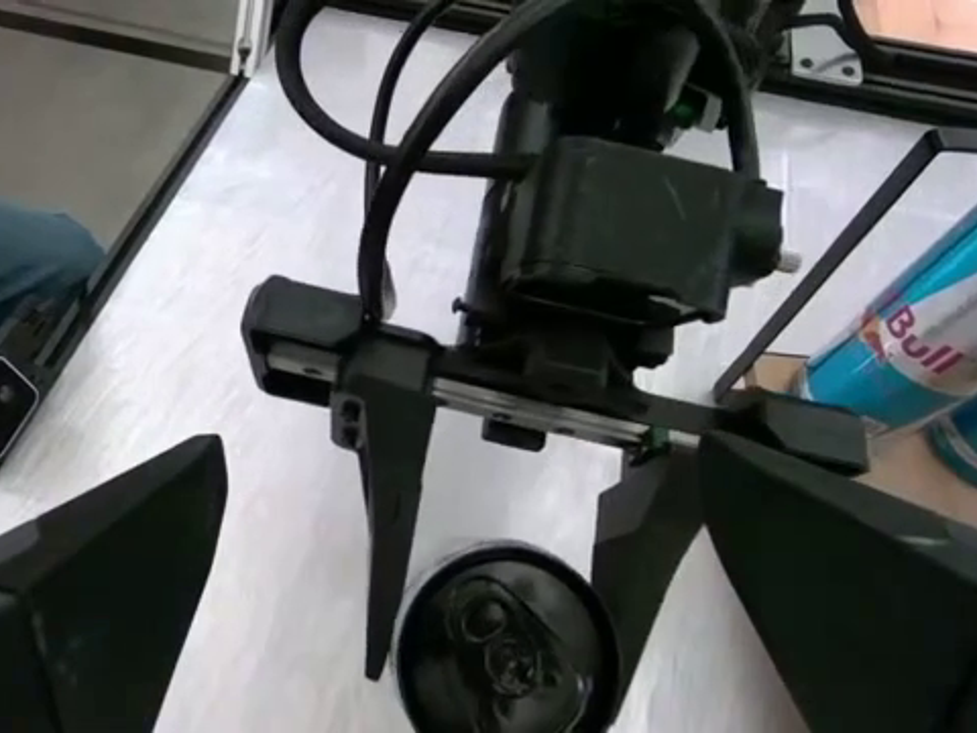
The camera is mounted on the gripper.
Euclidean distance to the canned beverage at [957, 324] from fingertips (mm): 225
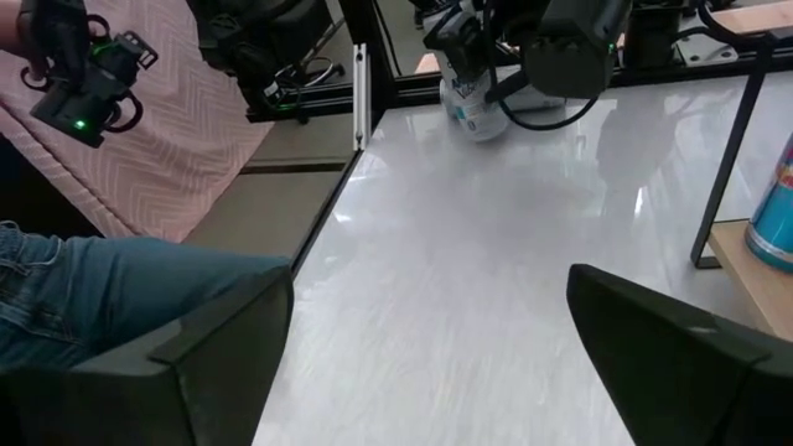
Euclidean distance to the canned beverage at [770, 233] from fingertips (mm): 260
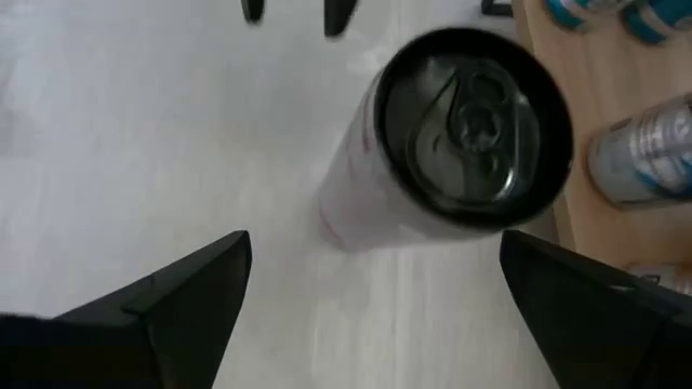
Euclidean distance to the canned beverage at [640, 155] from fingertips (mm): 184
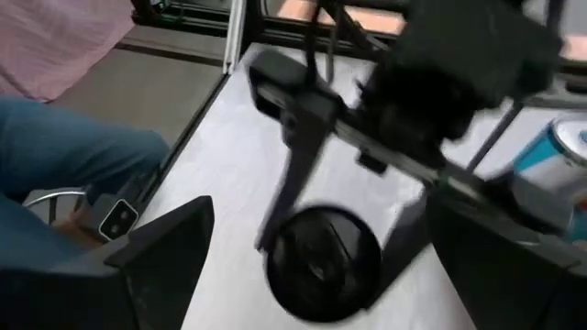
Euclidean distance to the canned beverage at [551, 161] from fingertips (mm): 216
